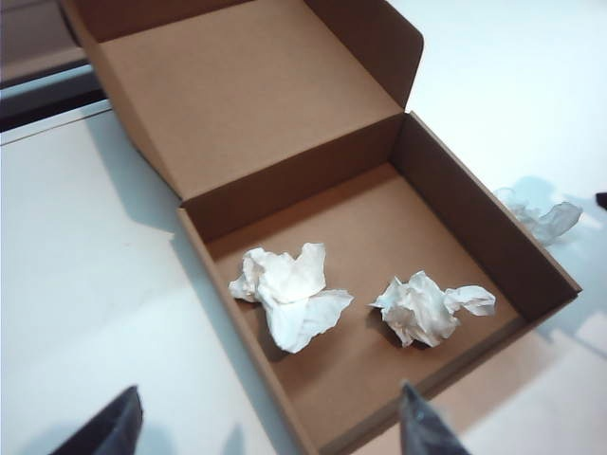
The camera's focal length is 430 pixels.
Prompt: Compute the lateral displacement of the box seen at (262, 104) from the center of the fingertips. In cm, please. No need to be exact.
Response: 3 cm left.

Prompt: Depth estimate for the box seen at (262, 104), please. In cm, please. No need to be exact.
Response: 35 cm.

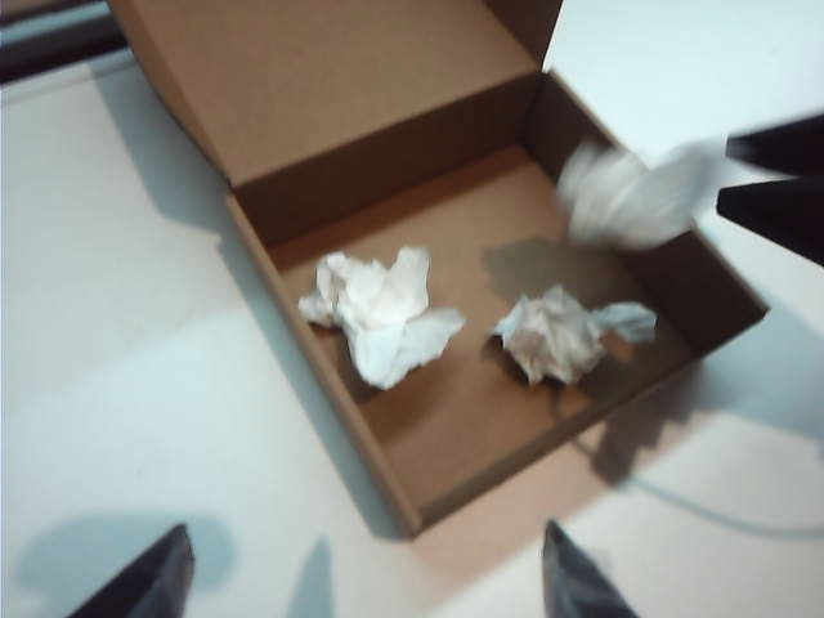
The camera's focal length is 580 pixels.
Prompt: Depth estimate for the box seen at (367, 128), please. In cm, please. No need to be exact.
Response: 31 cm.

